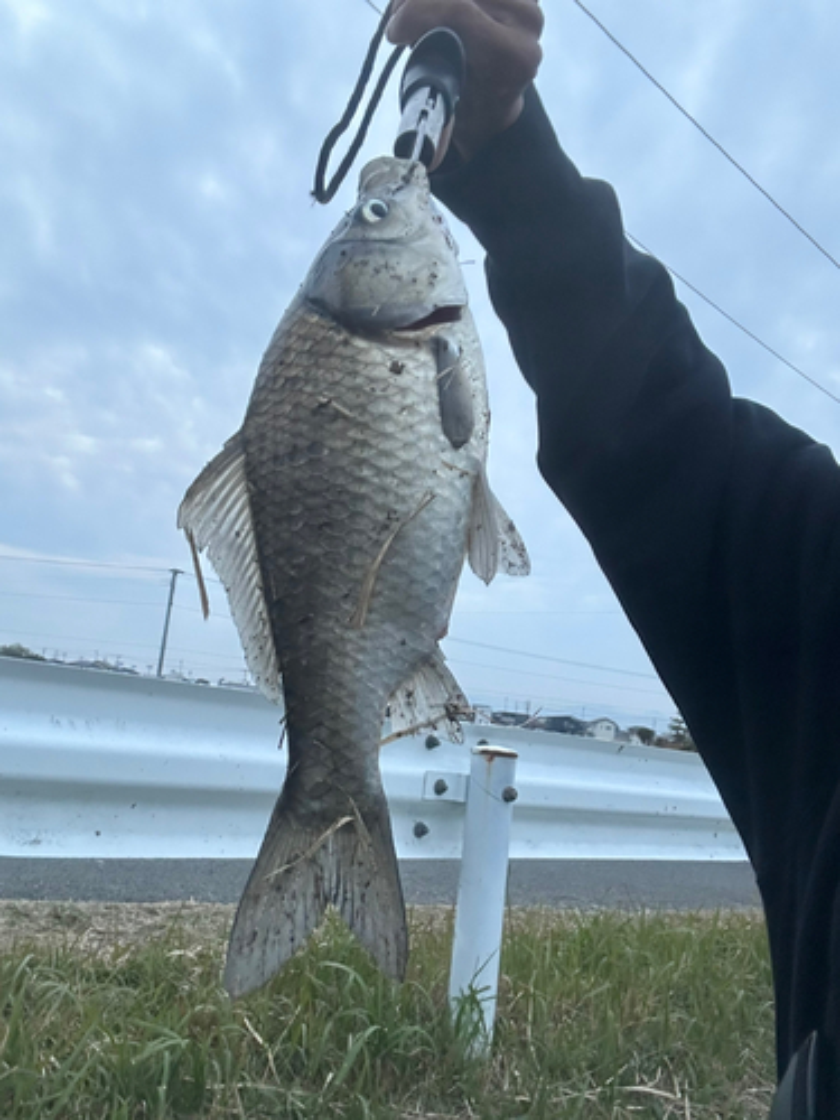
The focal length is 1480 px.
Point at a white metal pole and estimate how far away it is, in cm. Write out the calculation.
Position in the image: (482, 890)
Opposite edges: (473, 1044), (493, 747)
Span in the image = √((493 − 473)² + (1044 − 747)²) = 298 px
True span ≈ 72.0 cm
Distance from the camera = focal length × true span / span in the image = 1480 × 72.0 / 298 = 357.6 cm
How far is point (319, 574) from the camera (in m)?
2.146
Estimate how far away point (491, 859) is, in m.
3.600
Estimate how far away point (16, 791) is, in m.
3.157
